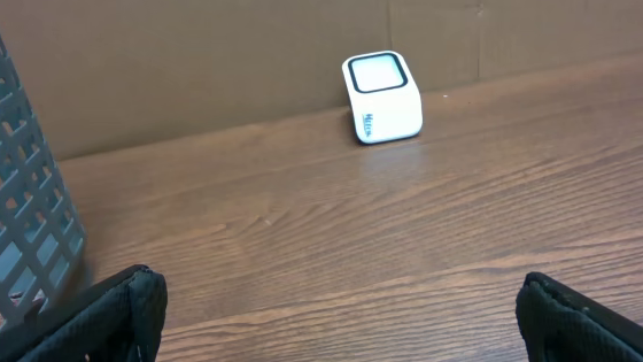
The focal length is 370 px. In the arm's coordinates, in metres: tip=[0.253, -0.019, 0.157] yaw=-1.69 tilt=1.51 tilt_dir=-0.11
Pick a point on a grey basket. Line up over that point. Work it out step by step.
Grey basket: pixel (26, 230)
Spot straight below the gripper: below the picture
Error right in the picture ≈ -0.233 m
Error up in the picture ≈ 0.137 m
Picture right, in the arm's axes = (cos(yaw), sin(yaw)) = (cos(-1.69), sin(-1.69)) = (-0.119, -0.993)
Picture up, in the arm's axes = (-sin(yaw), cos(yaw)) = (0.993, -0.119)
Move = error right × picture right + error up × picture up = -0.233 × (-0.119, -0.993) + 0.137 × (0.993, -0.119) = (0.164, 0.215) m
New position = tip + move = (0.253, -0.019) + (0.164, 0.215) = (0.417, 0.196) m
Distance to move = √(0.164² + 0.215²) = 0.270 m
Already lined up (within 0.02 m)? 0.270 ≥ 0.02, so no
